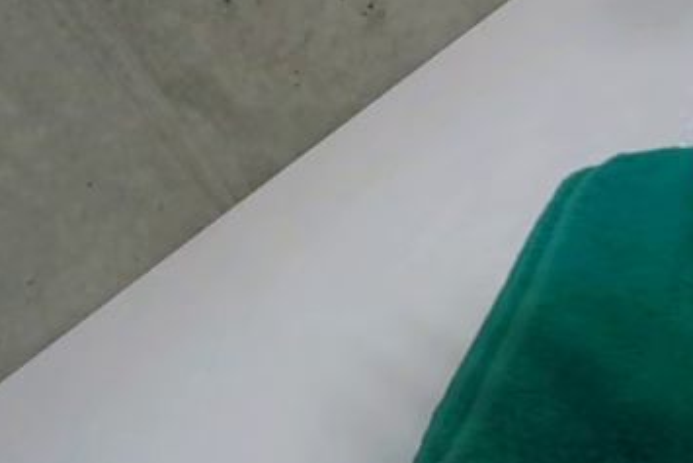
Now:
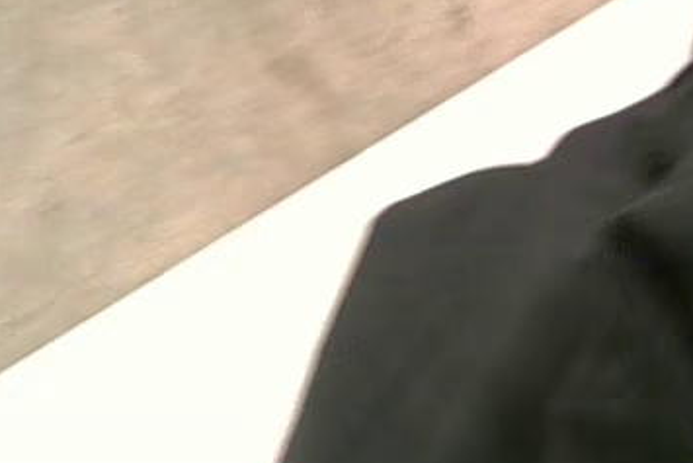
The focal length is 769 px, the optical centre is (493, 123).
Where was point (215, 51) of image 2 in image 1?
[99, 77]
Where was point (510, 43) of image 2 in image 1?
[433, 35]
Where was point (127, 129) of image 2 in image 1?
[4, 176]
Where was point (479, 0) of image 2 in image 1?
out of view
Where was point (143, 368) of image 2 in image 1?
[36, 458]
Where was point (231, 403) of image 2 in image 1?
out of view
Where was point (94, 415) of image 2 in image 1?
out of view
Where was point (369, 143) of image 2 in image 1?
[288, 159]
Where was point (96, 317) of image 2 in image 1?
out of view
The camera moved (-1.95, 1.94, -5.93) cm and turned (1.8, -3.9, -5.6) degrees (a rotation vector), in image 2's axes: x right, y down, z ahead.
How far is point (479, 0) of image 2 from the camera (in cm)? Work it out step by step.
In image 1: out of view, so can't triangulate
Depth by eye ≈ 82.1 cm
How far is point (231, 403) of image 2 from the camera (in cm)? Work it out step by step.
In image 1: out of view, so can't triangulate
Depth by eye ≈ 42.9 cm
